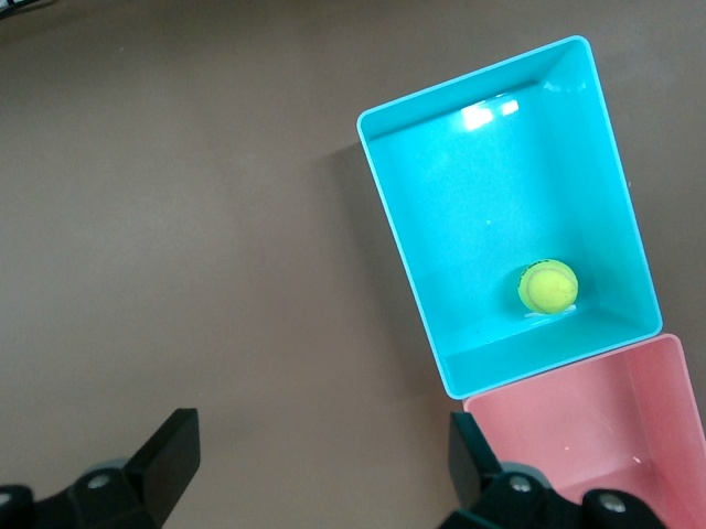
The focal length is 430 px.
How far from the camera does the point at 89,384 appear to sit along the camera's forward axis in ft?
1.866

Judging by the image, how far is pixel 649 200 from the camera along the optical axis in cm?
53.1

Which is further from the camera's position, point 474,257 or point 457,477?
point 474,257

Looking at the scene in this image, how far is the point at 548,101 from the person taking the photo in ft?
1.681

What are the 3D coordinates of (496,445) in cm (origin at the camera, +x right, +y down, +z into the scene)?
(19.1, 24.3, 57.4)

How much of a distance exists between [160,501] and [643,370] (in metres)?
0.585

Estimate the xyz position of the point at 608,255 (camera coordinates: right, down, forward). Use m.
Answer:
(0.298, -0.013, 0.501)

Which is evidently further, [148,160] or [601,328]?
[148,160]

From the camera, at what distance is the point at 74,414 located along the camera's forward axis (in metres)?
0.574

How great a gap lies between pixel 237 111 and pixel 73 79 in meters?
0.206

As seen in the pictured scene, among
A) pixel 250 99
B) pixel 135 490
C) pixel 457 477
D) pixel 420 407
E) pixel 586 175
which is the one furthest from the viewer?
pixel 420 407

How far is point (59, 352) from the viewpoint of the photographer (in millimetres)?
564

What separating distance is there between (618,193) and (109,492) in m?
0.498

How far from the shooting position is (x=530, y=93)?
51.9 centimetres

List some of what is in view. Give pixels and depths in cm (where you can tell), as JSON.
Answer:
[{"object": "tennis ball", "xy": [547, 289], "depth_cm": 49.0}, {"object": "pink bin", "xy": [663, 397], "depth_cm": 51.0}, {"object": "blue bin", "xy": [396, 233]}]

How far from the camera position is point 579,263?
54.5 cm

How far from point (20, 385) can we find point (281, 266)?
39.3 cm

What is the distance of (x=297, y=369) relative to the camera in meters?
0.564
